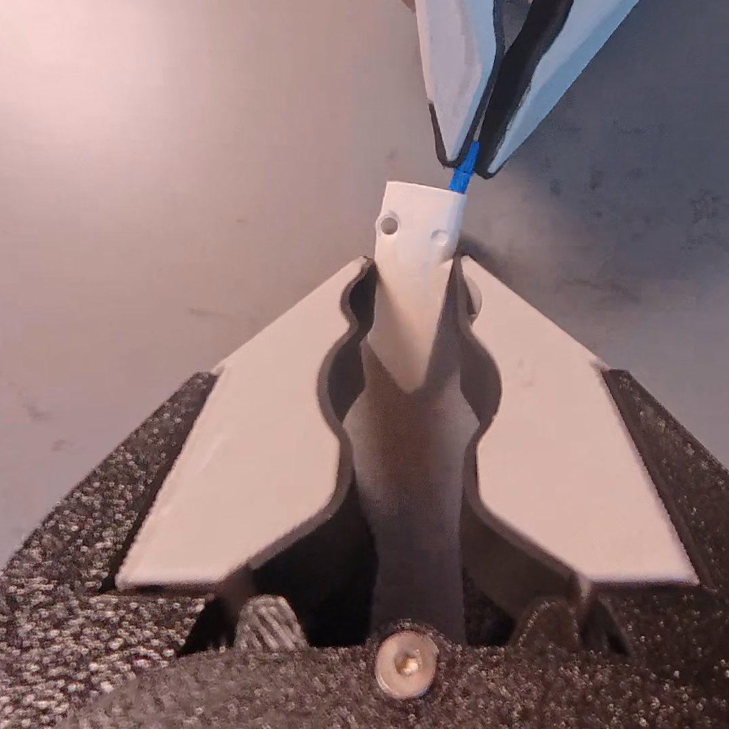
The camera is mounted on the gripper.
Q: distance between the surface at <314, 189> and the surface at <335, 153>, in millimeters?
13 mm
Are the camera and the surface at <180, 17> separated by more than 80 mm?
yes
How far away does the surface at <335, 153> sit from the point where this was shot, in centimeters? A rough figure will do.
16 cm
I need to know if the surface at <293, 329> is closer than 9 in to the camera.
yes
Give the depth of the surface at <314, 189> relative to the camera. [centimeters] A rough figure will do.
16 cm
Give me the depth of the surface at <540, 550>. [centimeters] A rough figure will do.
7 cm
